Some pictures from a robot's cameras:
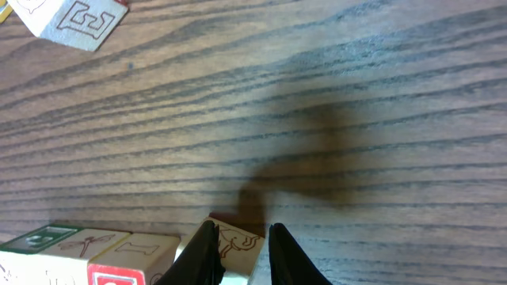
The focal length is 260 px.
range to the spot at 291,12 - 10.8cm
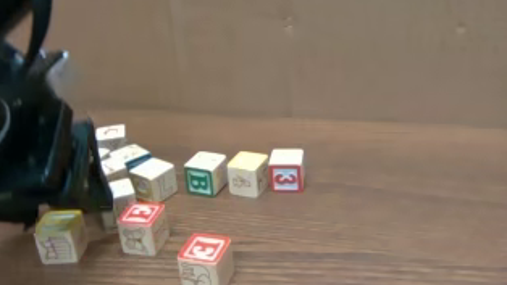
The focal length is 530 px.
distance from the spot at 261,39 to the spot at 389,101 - 16.9cm
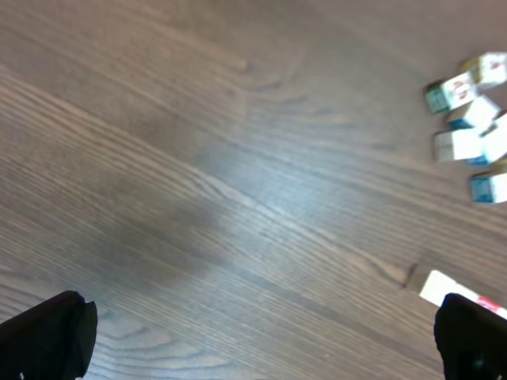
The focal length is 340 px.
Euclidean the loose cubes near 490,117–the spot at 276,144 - 23.3cm
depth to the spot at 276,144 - 35.7cm
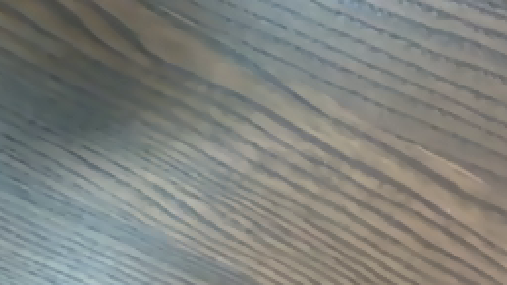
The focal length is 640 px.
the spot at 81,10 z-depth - 18.8cm
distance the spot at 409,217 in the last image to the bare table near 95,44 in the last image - 12.8cm
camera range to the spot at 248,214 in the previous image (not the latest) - 35.1cm
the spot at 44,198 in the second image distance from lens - 35.3cm
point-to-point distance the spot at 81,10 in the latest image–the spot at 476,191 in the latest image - 15.2cm
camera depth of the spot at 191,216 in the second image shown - 47.2cm
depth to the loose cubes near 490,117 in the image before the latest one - 36.6cm
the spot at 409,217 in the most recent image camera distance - 24.3cm
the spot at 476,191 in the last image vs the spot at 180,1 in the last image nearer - The spot at 180,1 in the last image
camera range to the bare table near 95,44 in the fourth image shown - 19.3cm
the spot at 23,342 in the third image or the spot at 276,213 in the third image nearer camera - The spot at 23,342 in the third image
